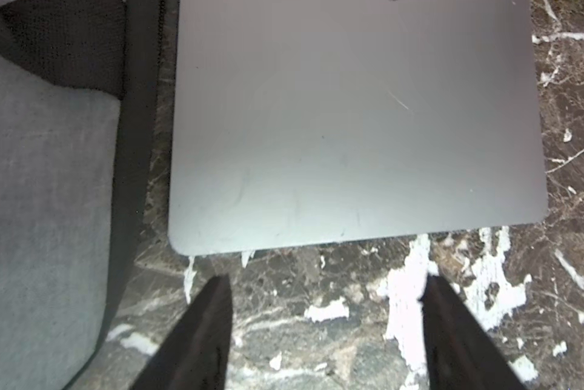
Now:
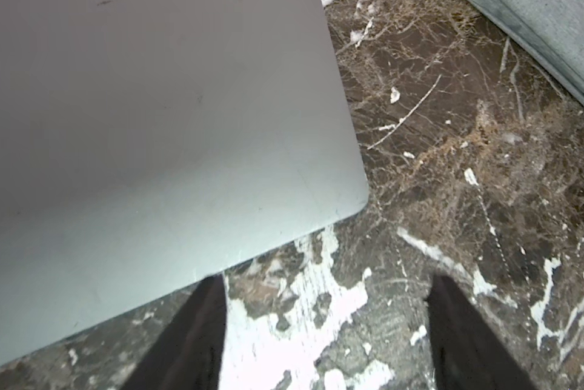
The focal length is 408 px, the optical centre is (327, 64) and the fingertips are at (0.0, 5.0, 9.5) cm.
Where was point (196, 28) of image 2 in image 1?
[446, 38]
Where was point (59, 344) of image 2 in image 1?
[315, 247]
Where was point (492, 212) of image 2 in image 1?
out of view
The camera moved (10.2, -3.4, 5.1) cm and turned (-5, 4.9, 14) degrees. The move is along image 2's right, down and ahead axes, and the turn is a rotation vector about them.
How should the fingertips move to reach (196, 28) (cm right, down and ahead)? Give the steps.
Match in image 1: (446, 38)
Lens distortion: small
Without the rotation = (446, 38) rotated by (5, -4.9, -14) degrees = (397, -21)
Shift in x = 397 - 196 = 201 px
Pixels from centre = 397 - 327 = 70 px
Depth = (focal length * move right - pixels from centre * move ahead) / shift = (408 * 10.2 - 70 * 5.1) / 201 = (4161.6 - 357) / 201 = 3804.6 / 201 = 18.9 cm
Right of the camera ~ -6.1 cm
Down from the camera ~ -1.5 cm
From the fingertips = (right, down, depth) - fingertips = (-6.1, -1.5, 18.9) - (0.0, 5.0, 9.5) = (-6.1, -6.5, 9.4) cm
Would the fingertips close on that exact spot? no
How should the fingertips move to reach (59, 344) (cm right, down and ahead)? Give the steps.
Match in image 1: (315, 247)
Lens distortion: small
Without the rotation = (315, 247) rotated by (5, -4.9, -14) degrees = (320, 208)
Shift in x = 320 - 59 = 261 px
Pixels from centre = 320 - 327 = -7 px
Depth = (focal length * move right - pixels from centre * move ahead) / shift = (408 * 10.2 - (-7) * 5.1) / 261 = (4161.6 - (-35.7)) / 261 = 4197.3 / 261 = 16.1 cm
Right of the camera ~ -10.6 cm
Down from the camera ~ 10.4 cm
From the fingertips = (right, down, depth) - fingertips = (-10.6, 10.4, 16.1) - (0.0, 5.0, 9.5) = (-10.6, 5.4, 6.6) cm
Would the fingertips close on that exact spot? no
